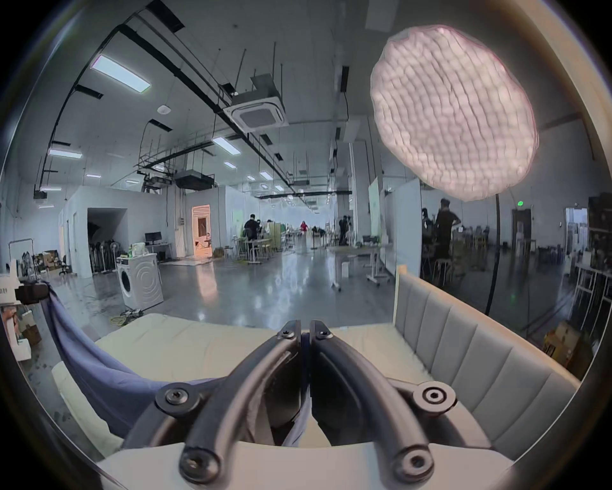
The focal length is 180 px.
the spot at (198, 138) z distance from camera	5.34 m
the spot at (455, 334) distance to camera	0.45 m
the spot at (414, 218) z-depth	2.45 m
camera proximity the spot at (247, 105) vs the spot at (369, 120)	The spot at (247, 105)
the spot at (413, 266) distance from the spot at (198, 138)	7.84 m
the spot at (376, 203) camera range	3.84 m
